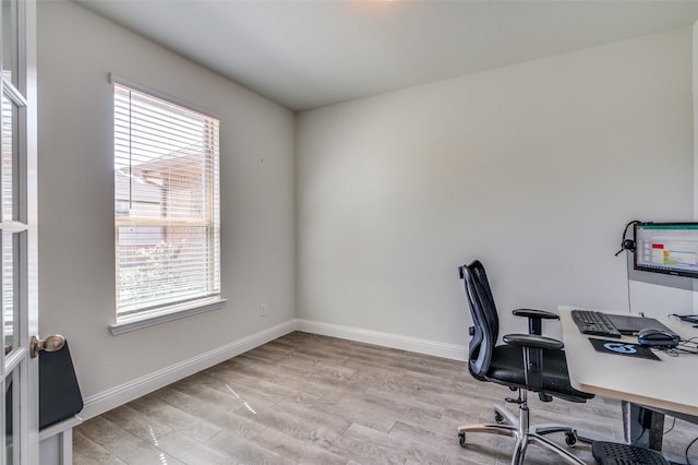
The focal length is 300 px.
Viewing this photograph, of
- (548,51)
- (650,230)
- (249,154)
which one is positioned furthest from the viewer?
(249,154)

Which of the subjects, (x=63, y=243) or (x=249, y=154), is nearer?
(x=63, y=243)

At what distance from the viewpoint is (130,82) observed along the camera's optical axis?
2189 mm

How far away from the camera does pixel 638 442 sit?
1.55m

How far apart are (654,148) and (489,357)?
2120mm

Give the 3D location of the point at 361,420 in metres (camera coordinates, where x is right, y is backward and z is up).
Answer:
(0.08, -1.98, -1.23)

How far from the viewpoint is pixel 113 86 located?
2.12 metres

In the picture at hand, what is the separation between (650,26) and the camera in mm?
2178

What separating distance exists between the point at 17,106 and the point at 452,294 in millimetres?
2970

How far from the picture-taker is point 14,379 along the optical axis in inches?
30.5

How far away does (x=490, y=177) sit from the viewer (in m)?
2.78

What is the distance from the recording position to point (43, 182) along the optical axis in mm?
1801

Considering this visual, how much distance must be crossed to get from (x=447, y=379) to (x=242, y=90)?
11.0 ft

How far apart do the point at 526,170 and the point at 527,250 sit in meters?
0.70

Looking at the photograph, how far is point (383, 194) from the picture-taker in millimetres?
3271

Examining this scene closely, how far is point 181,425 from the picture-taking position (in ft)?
6.34

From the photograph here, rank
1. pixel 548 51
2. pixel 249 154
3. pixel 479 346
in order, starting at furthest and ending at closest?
pixel 249 154
pixel 548 51
pixel 479 346

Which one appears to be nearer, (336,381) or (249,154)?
(336,381)

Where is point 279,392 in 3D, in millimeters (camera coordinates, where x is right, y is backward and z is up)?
(-533, -2328, -1229)

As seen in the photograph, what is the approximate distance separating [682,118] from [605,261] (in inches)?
44.7

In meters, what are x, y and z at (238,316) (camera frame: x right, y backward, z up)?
(-1.12, -3.05, -0.84)

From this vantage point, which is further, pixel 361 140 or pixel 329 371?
pixel 361 140

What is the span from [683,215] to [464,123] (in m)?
1.74
